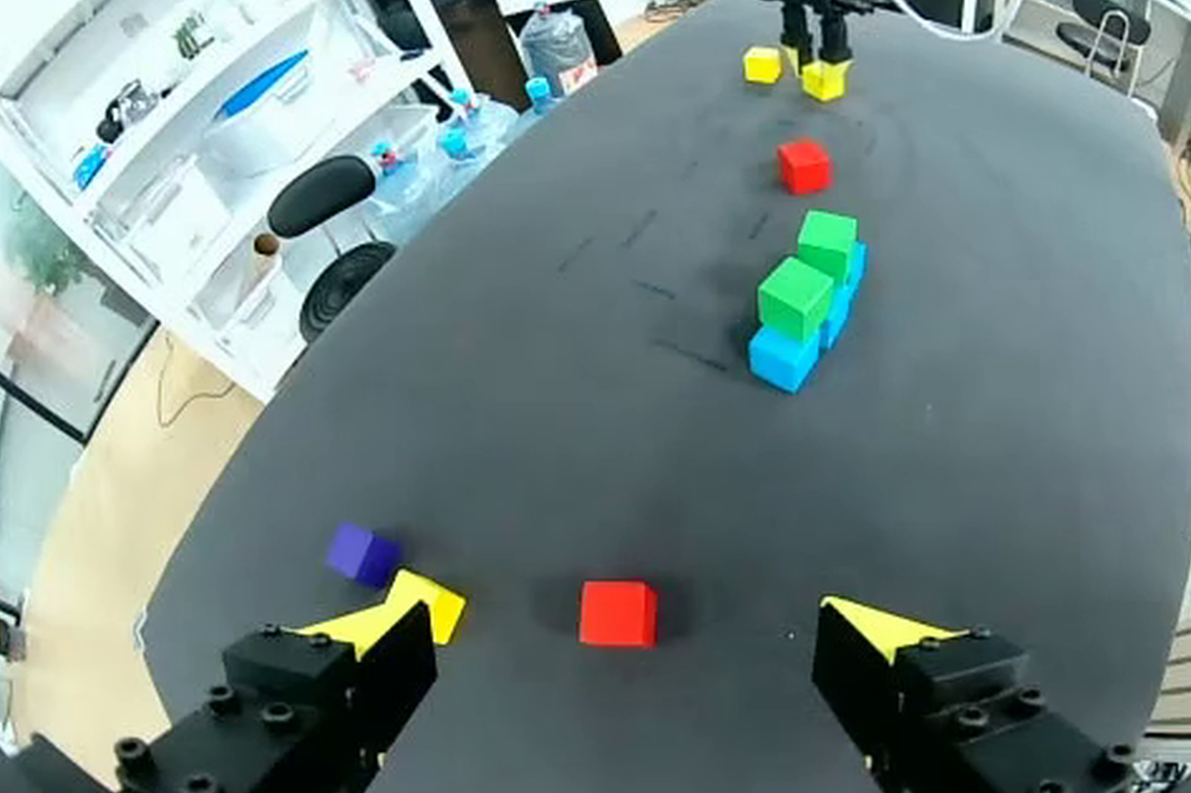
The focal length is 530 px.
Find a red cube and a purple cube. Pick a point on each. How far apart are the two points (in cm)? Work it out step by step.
Red cube: at (615, 607), depth ~ 23.3 cm
Purple cube: at (358, 552), depth ~ 27.8 cm
Offset in the image plane ~ 15.2 cm
Depth offset = 27.8 - 23.3 = 4.5 cm
Straight-line distance = sqrt(offset in the image plane**2 + depth offset**2) = sqrt(15.2**2 + 4.5**2) = 15.9 cm
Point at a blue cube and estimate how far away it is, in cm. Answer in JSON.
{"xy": [784, 361], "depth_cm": 27.7}
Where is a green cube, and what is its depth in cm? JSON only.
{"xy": [794, 293], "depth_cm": 25.8}
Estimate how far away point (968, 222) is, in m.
0.326
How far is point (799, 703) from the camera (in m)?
0.216
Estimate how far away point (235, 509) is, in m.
0.359
